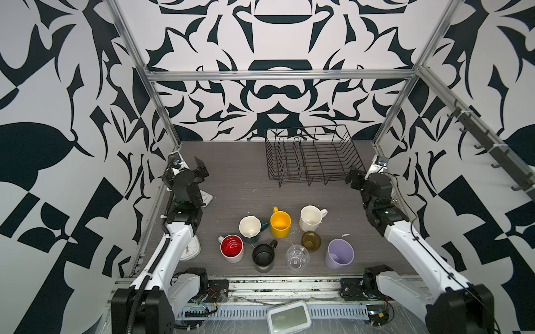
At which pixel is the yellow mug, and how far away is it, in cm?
(280, 222), 90.2 cm
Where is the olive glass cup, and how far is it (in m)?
(311, 241), 0.859 m
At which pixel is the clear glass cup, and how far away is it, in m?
(298, 256), 0.830 m
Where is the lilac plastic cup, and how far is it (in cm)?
(338, 255), 82.9 cm
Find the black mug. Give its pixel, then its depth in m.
(263, 255), 0.827 m
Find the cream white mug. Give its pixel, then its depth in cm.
(311, 216), 88.8 cm
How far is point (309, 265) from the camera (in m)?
0.742
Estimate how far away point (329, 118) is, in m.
1.174
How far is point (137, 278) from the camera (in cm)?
42.8
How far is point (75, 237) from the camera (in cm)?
61.2
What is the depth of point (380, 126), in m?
1.201
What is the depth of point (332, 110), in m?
1.129
